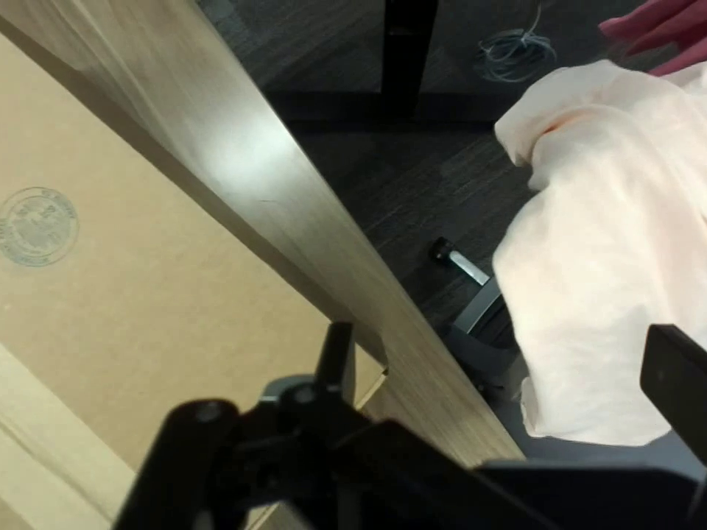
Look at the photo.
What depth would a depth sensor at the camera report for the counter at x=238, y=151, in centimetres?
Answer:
62.8 centimetres
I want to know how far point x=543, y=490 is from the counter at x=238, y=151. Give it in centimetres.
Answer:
58.9 centimetres
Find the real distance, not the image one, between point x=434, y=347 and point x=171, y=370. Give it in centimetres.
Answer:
32.9 centimetres
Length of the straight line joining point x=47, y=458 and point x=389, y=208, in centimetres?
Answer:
107.4 centimetres
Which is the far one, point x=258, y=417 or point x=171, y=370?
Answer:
point x=171, y=370
